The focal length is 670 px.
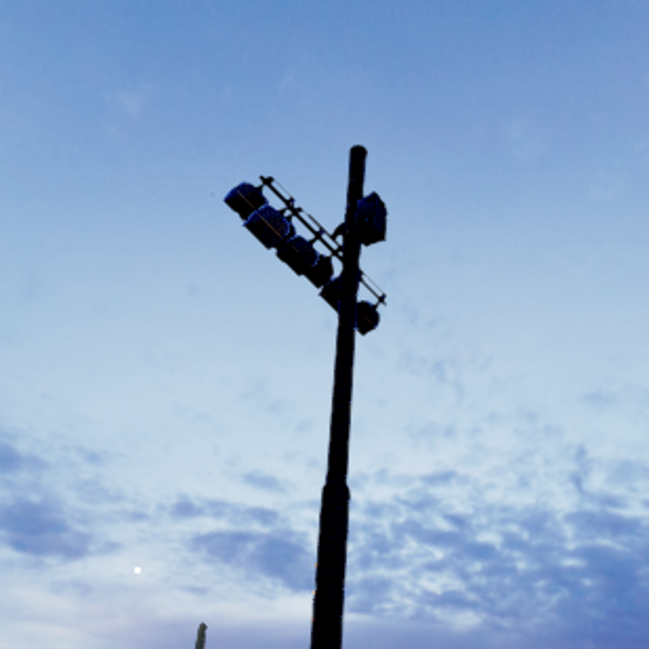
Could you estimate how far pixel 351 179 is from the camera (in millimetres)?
10621

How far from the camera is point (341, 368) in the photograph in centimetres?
862

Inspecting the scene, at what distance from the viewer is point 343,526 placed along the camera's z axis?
7.39 metres

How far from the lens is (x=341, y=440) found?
8028mm

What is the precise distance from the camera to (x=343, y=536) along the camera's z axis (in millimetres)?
7319

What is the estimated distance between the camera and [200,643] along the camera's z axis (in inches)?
1295

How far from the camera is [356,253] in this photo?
9771mm
